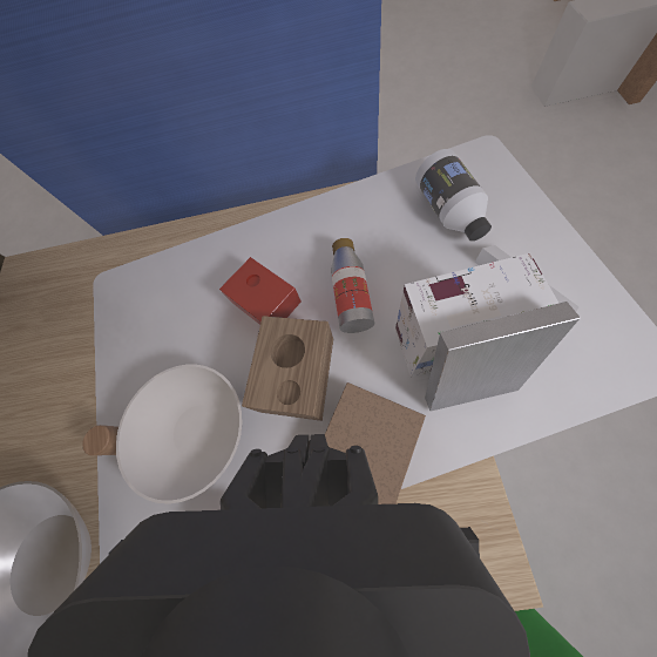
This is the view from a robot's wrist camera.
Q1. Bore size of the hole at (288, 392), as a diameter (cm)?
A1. 2.6

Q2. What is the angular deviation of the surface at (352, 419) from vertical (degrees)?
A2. 90

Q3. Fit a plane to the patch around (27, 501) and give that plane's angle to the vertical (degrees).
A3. 36

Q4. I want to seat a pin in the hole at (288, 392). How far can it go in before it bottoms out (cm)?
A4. 0.8

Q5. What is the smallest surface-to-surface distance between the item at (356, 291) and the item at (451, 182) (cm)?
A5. 12.3

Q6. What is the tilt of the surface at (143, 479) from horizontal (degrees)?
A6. 61

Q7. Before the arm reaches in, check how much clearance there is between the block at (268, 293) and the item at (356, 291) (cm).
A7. 4.8

